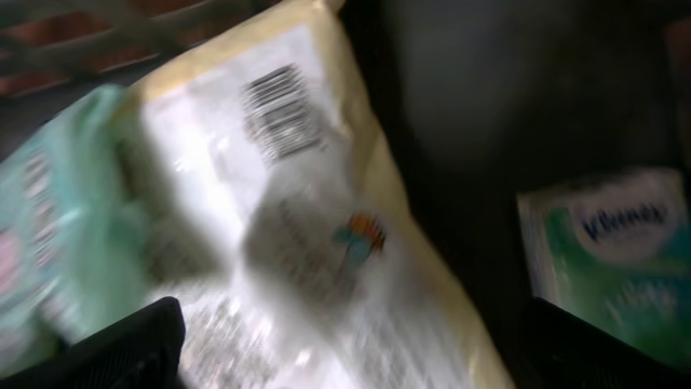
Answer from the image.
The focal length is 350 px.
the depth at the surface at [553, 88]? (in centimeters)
Depth: 14.2 cm.

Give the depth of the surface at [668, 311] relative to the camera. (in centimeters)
Estimated at 12.6 cm.

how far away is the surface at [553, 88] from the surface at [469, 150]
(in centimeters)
Close to 4.2 cm.

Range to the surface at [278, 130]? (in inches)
Depth: 4.2 in.

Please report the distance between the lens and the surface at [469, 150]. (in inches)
Estimated at 5.8 in.

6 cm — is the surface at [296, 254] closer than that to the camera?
nope

